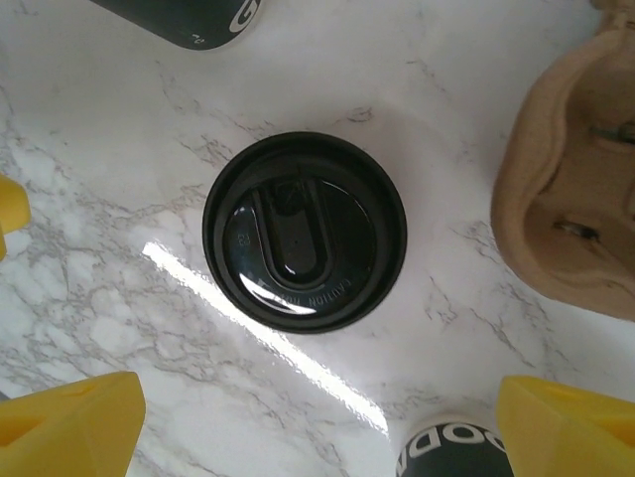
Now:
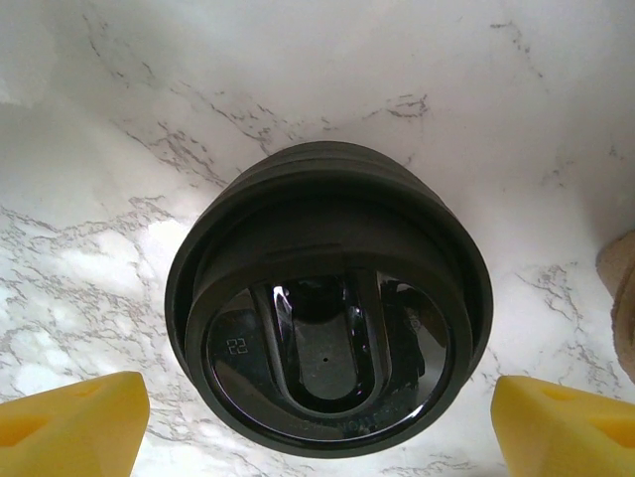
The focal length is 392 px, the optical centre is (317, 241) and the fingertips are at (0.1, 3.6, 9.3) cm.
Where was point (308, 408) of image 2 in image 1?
[287, 280]
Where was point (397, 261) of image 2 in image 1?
[332, 172]
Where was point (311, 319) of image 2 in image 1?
[286, 214]
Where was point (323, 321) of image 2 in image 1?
[293, 214]
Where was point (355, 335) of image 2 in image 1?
[312, 223]
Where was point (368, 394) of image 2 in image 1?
[325, 266]
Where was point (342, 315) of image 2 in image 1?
[303, 210]
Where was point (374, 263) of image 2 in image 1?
[318, 171]
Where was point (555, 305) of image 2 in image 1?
[484, 252]
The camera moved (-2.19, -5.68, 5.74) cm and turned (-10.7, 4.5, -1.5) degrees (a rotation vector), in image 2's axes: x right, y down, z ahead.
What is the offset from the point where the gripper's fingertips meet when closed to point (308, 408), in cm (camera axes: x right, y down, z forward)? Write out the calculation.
Same point in image 1: (287, 280)
Lens distortion: small
With the camera's turn undone = (287, 280) rotated by (10.7, -4.5, 1.5) degrees = (256, 205)
Shift in y = 205 − 408 = -203 px
Pixels from centre = 205 − 241 = -36 px
Depth = (focal length × move down − pixels from centre × move ahead) ÷ shift = (392 × (-5.68) − (-36) × 5.74) ÷ (-203) = (-2226.56 − (-206.64)) ÷ (-203) = -2019.92 ÷ (-203) = 10.0 cm
Right of the camera = (x − centre x) × depth ÷ focal length = (308 − 317) × 10.0 ÷ 392 = -0.2 cm
Down from the camera = (y − centre y) × depth ÷ focal length = (408 − 241) × 10.0 ÷ 392 = 4.3 cm
From the fingertips = (right, down, depth) − fingertips = (-0.2, 4.3, 10.0) − (0.1, 3.6, 9.3) = (-0.3, 0.7, 0.7) cm
If I closed now, would that point be between the fingertips? yes
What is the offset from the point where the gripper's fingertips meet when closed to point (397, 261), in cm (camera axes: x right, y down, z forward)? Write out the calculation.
Same point in image 1: (332, 172)
Lens distortion: small
With the camera's turn undone = (332, 172) rotated by (10.7, -4.5, 1.5) degrees = (304, 93)
Shift in y = 93 − 261 = -168 px
Pixels from centre = 93 − 241 = -148 px
Depth = (focal length × move down − pixels from centre × move ahead) ÷ shift = (392 × (-5.68) − (-148) × 5.74) ÷ (-168) = (-2226.56 − (-849.52)) ÷ (-168) = -1377.04 ÷ (-168) = 8.2 cm
Right of the camera = (x − centre x) × depth ÷ focal length = (397 − 317) × 8.2 ÷ 392 = 1.7 cm
Down from the camera = (y − centre y) × depth ÷ focal length = (261 − 241) × 8.2 ÷ 392 = 0.4 cm
From the fingertips = (right, down, depth) − fingertips = (1.7, 0.4, 8.2) − (0.1, 3.6, 9.3) = (1.6, -3.2, -1.1) cm
If I closed now, would that point be between the fingertips? no
